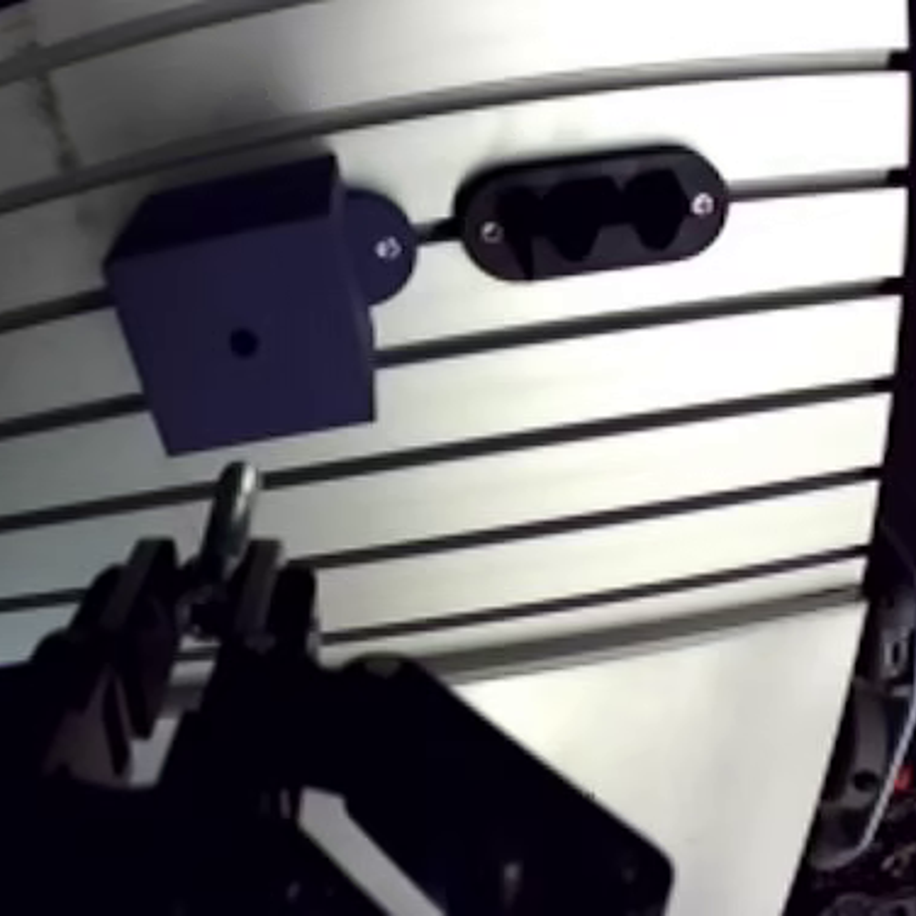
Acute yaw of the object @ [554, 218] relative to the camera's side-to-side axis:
9°
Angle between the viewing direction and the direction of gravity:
34°
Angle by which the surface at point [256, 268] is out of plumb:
89°
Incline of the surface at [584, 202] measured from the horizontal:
76°
